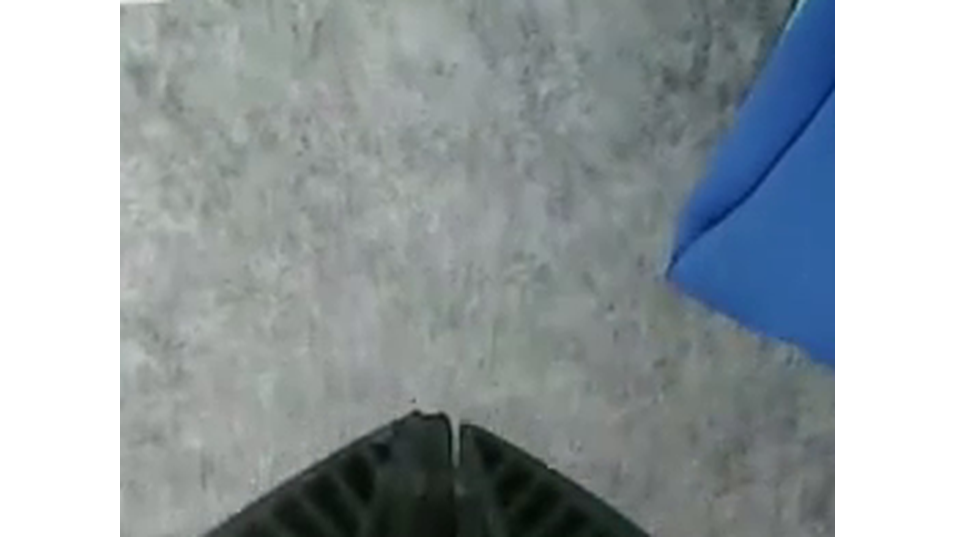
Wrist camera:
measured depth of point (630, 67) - 22 cm
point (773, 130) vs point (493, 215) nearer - point (773, 130)
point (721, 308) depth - 19 cm
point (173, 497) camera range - 25 cm
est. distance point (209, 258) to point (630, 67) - 9 cm
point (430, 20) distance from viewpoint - 22 cm
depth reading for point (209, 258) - 24 cm
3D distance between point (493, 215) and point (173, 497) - 9 cm
